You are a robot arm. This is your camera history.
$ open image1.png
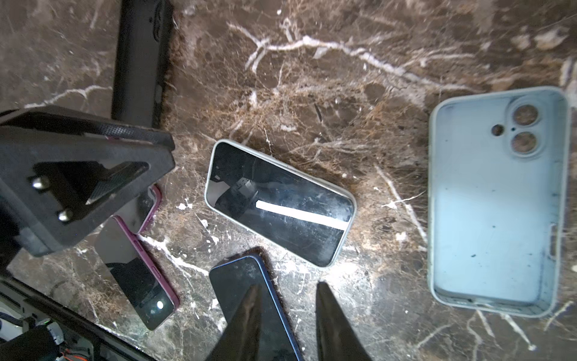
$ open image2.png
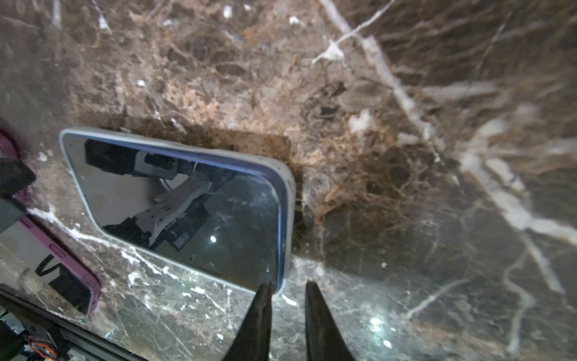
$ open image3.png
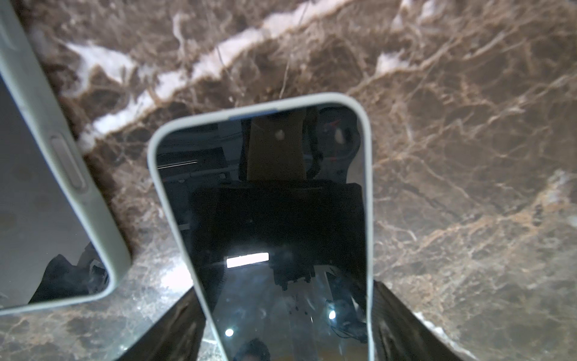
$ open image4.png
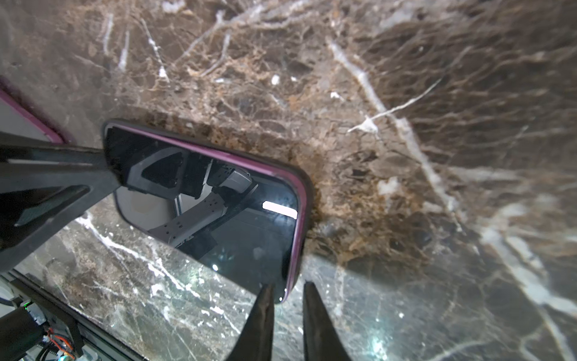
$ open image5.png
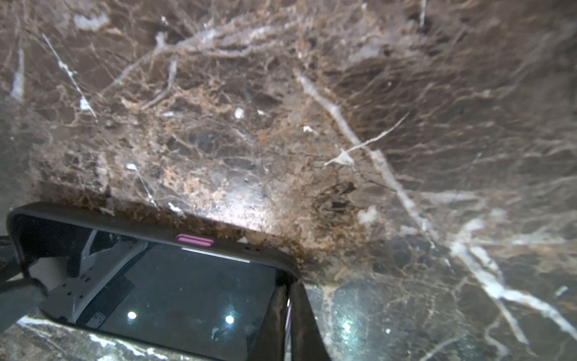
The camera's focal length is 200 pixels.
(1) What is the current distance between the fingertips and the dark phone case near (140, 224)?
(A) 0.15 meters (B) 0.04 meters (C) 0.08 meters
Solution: (C)
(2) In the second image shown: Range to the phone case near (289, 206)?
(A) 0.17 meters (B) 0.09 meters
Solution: (B)
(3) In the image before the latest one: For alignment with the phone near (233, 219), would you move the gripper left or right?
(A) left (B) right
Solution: (A)
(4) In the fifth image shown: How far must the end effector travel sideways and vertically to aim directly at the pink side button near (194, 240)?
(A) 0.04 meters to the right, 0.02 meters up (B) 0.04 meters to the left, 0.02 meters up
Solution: (B)
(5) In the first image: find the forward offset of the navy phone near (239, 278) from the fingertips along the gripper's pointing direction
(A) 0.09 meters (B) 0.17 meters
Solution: (A)
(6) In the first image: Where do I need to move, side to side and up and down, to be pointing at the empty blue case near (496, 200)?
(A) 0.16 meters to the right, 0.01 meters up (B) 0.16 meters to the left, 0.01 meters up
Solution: (A)
